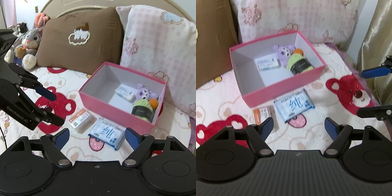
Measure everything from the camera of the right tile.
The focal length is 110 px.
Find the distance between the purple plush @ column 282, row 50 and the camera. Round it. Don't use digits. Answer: seventeen inches
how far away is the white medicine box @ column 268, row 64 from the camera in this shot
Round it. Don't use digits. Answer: seventeen inches
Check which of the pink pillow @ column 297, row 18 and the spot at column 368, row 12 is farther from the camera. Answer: the spot at column 368, row 12
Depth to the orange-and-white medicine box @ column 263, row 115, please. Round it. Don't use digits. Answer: fourteen inches
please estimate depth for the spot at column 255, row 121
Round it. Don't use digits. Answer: fourteen inches
